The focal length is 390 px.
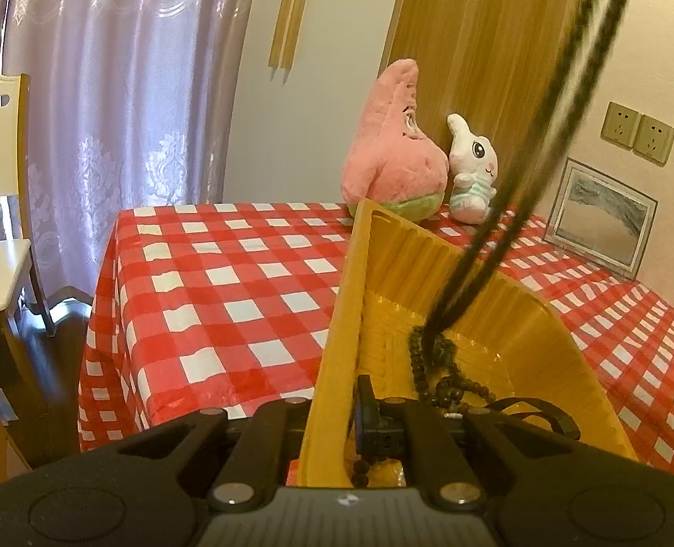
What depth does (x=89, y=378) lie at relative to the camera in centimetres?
48.8

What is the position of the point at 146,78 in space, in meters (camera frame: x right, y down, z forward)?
(-0.620, -0.636, 1.029)

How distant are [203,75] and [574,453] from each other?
4.451 feet

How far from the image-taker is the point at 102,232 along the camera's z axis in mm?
1180

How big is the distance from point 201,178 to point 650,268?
1.358 m

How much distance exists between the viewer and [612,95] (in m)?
0.623

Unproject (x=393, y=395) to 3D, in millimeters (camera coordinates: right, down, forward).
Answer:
(34, 74, 225)

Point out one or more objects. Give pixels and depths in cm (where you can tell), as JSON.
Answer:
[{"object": "white rabbit plush", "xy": [472, 173], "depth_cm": 59.8}, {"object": "pink starfish plush", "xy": [394, 142], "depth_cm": 48.3}, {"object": "yellow basket", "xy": [524, 318], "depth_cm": 31.9}, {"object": "red-checked tablecloth", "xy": [233, 292], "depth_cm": 33.1}, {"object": "beaded necklace", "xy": [435, 359]}, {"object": "curtain", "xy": [114, 90], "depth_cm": 99.0}]

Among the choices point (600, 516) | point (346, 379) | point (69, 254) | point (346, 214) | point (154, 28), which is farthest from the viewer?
point (69, 254)

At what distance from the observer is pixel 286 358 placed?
27.3cm

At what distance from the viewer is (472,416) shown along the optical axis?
88mm

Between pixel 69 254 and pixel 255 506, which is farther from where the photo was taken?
pixel 69 254

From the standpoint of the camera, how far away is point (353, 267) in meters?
0.197

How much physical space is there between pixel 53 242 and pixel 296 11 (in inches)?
42.89

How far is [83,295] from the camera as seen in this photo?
1243 millimetres

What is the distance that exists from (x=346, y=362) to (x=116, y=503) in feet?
0.315

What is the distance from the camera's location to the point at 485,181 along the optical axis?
60.6 centimetres

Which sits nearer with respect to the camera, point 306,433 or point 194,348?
point 306,433
